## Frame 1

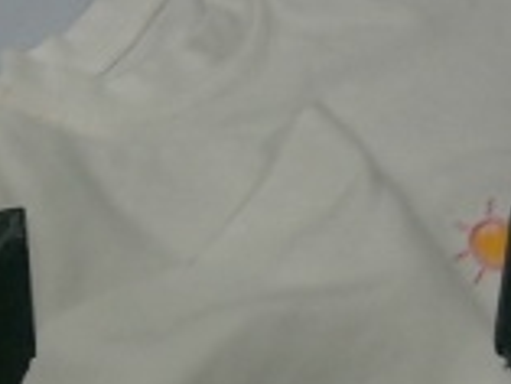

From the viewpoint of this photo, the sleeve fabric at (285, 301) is 19.5 cm away.
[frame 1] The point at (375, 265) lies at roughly 20.2 cm from the camera.
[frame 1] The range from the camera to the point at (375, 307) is 19.4 cm.
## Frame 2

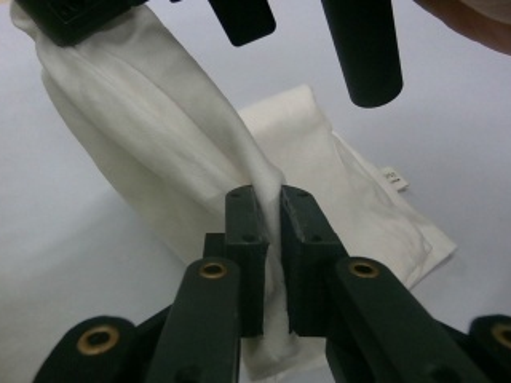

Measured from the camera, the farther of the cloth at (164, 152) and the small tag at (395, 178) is the small tag.
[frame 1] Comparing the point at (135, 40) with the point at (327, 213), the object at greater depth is the point at (135, 40).
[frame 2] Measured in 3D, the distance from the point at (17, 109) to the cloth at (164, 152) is 21.7 cm.
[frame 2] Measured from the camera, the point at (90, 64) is 10.3 cm away.
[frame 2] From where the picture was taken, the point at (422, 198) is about 27.0 cm away.
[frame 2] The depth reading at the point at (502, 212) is 27.5 cm.
